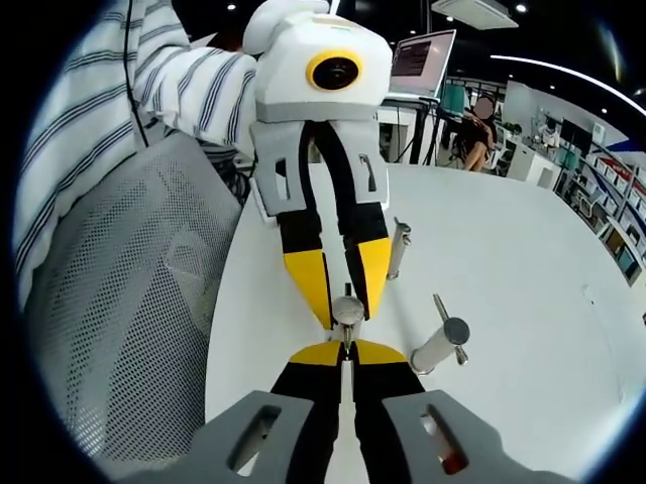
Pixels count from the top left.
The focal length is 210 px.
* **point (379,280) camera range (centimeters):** 12.2
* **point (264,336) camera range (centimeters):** 16.8
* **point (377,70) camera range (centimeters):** 8.0
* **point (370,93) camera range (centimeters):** 9.7
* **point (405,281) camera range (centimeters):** 21.8
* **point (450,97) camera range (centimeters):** 123.1
